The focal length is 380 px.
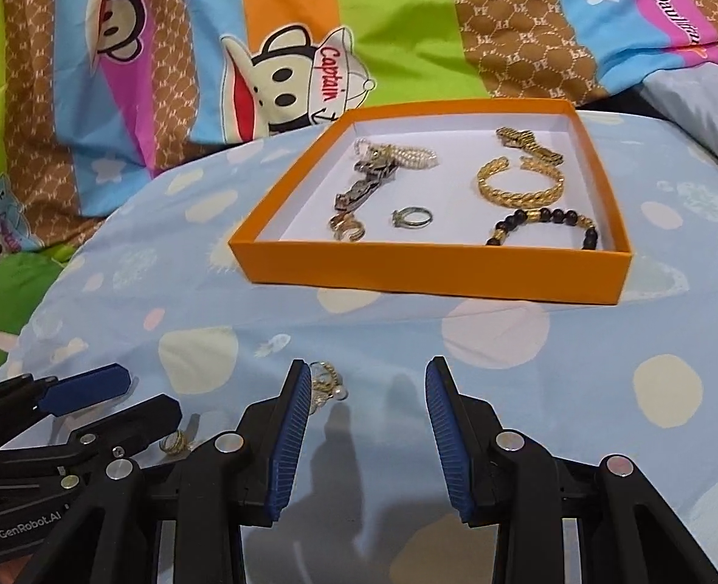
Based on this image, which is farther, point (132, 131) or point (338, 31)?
point (132, 131)

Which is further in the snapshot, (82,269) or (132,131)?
(132,131)

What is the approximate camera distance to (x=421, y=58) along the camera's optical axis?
40.3cm

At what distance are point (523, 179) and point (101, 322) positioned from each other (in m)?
0.33

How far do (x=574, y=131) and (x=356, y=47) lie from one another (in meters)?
0.30

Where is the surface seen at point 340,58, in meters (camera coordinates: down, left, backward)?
(-0.298, 0.025, -0.417)

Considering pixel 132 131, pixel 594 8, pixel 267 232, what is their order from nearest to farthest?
1. pixel 267 232
2. pixel 594 8
3. pixel 132 131

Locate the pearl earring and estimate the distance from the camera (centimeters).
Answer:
(327, 384), 16.1 centimeters

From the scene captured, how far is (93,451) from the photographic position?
10.1 centimetres

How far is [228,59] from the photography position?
1.418 ft

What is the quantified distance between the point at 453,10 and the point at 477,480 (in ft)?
1.57

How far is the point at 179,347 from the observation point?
0.655 feet

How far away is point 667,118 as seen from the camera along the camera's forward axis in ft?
0.85

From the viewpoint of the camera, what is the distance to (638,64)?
0.27 meters

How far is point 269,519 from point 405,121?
0.33 m

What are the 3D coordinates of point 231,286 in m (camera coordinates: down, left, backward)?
(-0.003, 0.081, -0.229)

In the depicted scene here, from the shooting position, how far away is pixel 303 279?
20.5 cm

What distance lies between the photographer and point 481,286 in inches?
6.54
